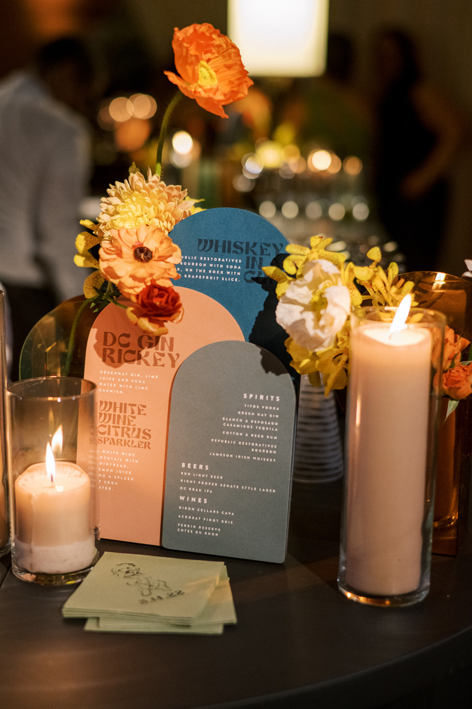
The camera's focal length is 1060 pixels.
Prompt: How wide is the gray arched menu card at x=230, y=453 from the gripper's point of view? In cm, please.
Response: 10.7

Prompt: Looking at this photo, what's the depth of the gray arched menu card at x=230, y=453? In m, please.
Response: 0.922

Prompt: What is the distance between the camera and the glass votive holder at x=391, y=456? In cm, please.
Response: 83.1

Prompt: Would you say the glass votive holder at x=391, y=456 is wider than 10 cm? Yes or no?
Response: No.

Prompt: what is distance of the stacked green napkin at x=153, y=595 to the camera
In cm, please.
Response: 83.9

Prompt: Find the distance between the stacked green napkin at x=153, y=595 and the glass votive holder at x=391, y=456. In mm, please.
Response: 217

